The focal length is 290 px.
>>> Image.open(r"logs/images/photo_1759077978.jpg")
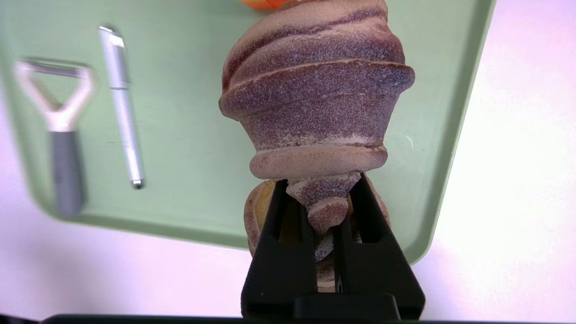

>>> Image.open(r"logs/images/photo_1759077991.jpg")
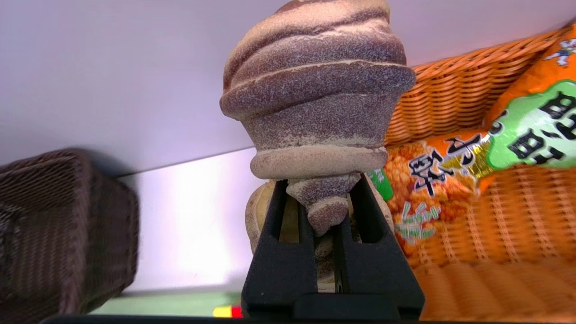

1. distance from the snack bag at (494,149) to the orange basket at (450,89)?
7.2 cm
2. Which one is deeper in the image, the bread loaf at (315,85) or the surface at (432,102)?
the surface at (432,102)
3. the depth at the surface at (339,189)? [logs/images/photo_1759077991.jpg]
8.3 cm
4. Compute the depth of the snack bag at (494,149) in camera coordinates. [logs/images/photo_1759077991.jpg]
19.6 cm
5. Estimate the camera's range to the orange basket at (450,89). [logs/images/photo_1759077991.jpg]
24.6 cm
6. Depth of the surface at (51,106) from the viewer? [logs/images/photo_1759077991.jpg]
25.9 cm
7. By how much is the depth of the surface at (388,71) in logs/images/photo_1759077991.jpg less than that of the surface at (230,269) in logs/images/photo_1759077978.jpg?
22.2 cm
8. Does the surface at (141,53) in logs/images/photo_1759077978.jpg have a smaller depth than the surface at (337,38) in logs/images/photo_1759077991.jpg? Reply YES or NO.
NO
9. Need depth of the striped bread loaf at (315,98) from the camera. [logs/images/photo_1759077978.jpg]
7.8 cm
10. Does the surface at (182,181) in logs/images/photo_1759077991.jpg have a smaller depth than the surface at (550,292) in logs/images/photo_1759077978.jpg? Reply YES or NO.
NO
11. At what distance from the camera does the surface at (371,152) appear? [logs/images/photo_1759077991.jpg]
8.6 cm
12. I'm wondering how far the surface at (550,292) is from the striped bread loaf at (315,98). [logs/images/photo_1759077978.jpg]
30.9 cm
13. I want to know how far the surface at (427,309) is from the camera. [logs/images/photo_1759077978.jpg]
27.7 cm
